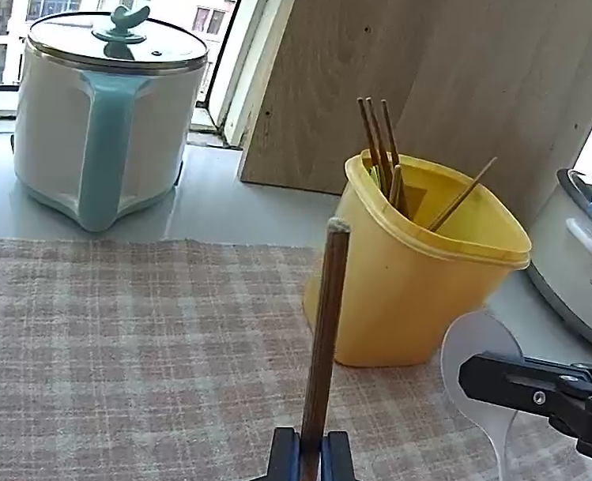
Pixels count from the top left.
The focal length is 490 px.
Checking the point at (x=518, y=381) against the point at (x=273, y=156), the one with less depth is the point at (x=518, y=381).
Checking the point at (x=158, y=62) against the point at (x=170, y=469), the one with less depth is the point at (x=170, y=469).
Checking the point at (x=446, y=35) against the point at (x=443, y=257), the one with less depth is the point at (x=443, y=257).
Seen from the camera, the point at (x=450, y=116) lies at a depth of 60cm.
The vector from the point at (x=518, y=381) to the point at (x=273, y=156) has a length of 43cm.
